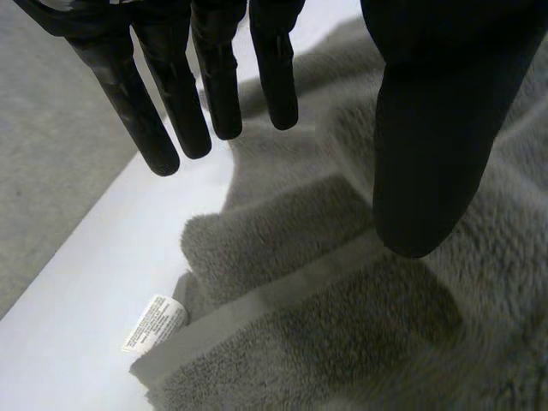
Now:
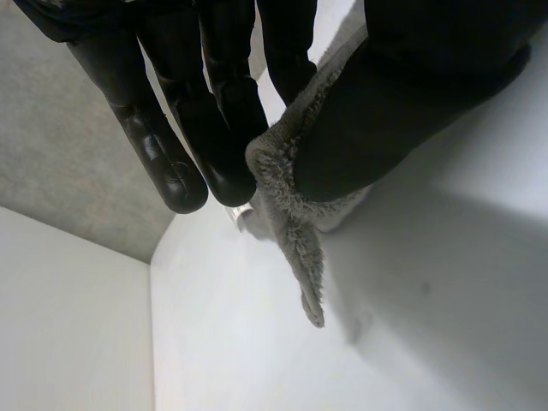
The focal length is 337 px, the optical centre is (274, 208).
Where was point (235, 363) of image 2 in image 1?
out of view
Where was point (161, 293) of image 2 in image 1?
out of view
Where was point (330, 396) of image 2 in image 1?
out of view
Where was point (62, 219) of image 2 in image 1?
out of view
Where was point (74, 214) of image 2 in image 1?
out of view
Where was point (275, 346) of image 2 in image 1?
out of view
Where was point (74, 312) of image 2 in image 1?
out of view
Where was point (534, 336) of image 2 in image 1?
out of view
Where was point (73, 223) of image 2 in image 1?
out of view
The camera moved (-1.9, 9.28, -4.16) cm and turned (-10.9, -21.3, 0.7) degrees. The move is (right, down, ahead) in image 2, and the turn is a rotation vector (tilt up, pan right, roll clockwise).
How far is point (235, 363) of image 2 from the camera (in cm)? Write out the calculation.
Same point in image 1: out of view, so can't triangulate
Depth ≈ 30.4 cm
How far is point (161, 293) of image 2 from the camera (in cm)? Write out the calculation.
Same point in image 1: out of view, so can't triangulate
Depth ≈ 57.3 cm
